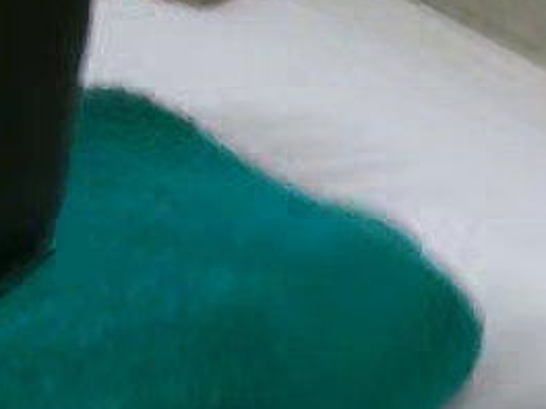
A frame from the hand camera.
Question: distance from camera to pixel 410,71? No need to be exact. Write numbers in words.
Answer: Fifty-nine centimetres.

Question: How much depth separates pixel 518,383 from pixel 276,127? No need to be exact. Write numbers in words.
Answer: Fifteen centimetres.

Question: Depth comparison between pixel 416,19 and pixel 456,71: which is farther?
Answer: Pixel 416,19.

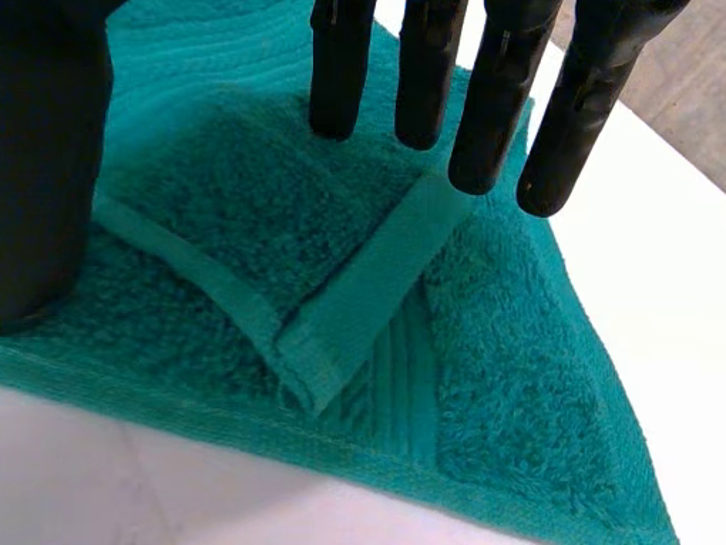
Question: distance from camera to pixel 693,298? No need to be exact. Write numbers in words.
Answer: Twenty-six centimetres.

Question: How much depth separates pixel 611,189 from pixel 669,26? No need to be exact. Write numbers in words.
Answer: Twenty-one centimetres.

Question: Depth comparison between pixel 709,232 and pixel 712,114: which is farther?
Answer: Pixel 712,114.

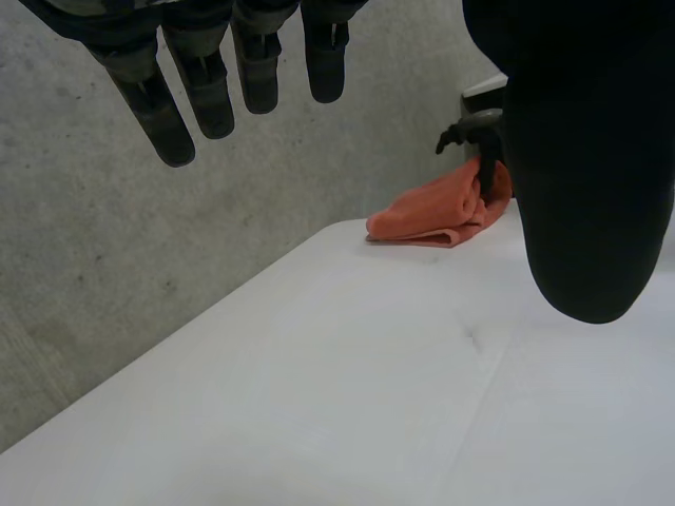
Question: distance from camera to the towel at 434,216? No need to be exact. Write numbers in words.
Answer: Sixty-four centimetres.

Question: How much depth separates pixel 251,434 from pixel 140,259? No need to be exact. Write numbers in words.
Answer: Twenty-eight centimetres.

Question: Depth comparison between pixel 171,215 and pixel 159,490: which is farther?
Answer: Pixel 171,215.

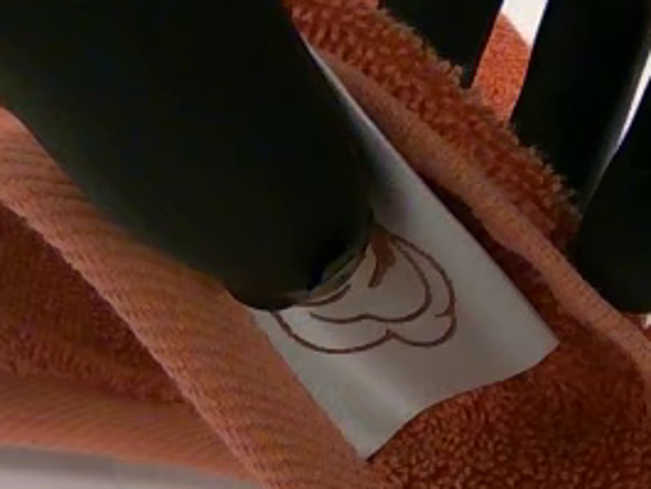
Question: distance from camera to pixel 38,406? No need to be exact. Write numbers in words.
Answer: Eighteen centimetres.

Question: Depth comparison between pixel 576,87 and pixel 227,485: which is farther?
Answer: Pixel 227,485.

